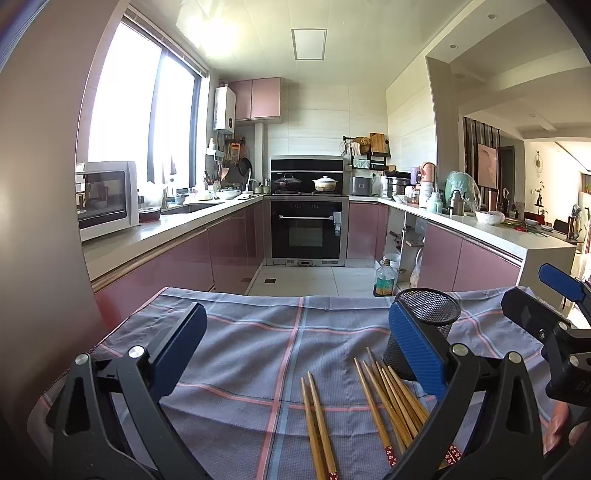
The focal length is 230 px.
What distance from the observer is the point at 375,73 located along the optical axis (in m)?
2.036

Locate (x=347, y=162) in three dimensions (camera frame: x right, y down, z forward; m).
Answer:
(0.652, -0.989, 2.777)

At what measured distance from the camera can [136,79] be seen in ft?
3.266

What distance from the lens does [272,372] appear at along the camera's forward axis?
251mm

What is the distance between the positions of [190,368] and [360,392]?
0.218 metres

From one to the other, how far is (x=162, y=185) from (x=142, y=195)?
17.5 cm

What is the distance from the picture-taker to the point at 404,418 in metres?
0.167

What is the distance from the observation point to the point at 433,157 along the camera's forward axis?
161.7cm

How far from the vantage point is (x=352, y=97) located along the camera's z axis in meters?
2.570

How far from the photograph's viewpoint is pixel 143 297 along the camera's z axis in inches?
21.20

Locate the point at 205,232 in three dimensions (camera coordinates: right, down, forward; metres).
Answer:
(-0.439, -0.034, 1.030)

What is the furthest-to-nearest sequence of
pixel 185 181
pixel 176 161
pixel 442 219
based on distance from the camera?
1. pixel 185 181
2. pixel 176 161
3. pixel 442 219

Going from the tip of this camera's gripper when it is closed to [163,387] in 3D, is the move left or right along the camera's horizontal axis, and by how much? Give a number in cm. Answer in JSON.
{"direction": "left", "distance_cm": 4.7}

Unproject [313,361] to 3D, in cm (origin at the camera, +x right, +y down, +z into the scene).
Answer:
(2.2, 16.4, 27.3)

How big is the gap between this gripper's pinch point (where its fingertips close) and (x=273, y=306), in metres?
0.288

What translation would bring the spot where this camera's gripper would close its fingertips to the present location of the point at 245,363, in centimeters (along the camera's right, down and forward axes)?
(-6.7, 12.8, 13.0)

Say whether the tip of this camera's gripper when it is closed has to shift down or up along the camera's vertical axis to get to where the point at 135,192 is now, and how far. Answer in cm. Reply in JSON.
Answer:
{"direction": "up", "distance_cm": 20.8}

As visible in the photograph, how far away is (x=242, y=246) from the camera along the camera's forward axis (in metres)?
1.730

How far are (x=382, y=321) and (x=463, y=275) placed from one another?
0.848 meters

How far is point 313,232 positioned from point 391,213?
87.6 cm

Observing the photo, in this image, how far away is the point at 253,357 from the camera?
0.891 ft

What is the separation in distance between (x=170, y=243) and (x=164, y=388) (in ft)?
2.551

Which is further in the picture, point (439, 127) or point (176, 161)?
point (176, 161)

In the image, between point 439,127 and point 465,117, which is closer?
point 439,127

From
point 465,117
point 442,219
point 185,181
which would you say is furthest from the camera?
point 465,117

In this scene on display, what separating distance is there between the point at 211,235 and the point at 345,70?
2.396m

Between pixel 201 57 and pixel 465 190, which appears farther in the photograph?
pixel 201 57
